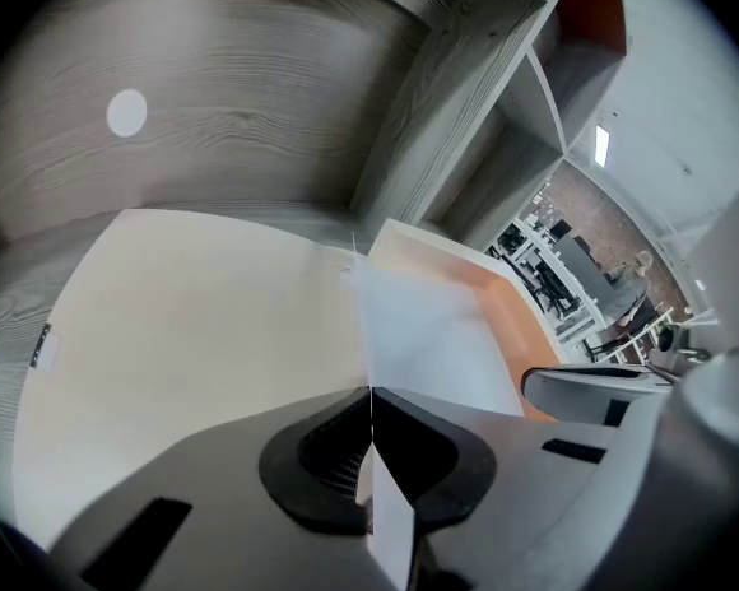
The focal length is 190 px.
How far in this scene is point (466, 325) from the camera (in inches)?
8.90

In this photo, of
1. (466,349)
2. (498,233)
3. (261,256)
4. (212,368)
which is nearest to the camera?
(212,368)

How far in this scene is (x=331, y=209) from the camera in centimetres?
27.1

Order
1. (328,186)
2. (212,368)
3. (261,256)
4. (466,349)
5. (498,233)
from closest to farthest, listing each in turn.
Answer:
(212,368) < (261,256) < (466,349) < (328,186) < (498,233)

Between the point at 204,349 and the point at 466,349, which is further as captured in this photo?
the point at 466,349

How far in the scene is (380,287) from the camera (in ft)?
0.69

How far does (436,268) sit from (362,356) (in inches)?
5.81

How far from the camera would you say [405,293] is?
0.719ft

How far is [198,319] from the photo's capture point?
125 millimetres

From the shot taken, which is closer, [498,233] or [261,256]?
[261,256]

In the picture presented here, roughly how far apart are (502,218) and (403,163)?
0.26 meters

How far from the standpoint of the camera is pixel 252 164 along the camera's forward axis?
18.3 cm

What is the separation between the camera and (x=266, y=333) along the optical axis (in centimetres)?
13.9

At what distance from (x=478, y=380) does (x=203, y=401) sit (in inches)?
9.82

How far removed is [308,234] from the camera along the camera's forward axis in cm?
21.7

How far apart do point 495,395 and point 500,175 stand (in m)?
0.39

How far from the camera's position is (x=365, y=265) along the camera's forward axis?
216 millimetres

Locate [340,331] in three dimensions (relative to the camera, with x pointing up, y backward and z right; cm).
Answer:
(-3.1, -15.9, -2.4)

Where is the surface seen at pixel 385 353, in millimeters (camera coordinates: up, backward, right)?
(-51, -165, 14)

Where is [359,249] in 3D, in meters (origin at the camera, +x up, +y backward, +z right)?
(0.057, -0.232, -0.012)

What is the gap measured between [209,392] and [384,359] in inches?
5.54

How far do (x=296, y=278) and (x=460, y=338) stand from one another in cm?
18.9

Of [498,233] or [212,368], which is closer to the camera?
[212,368]
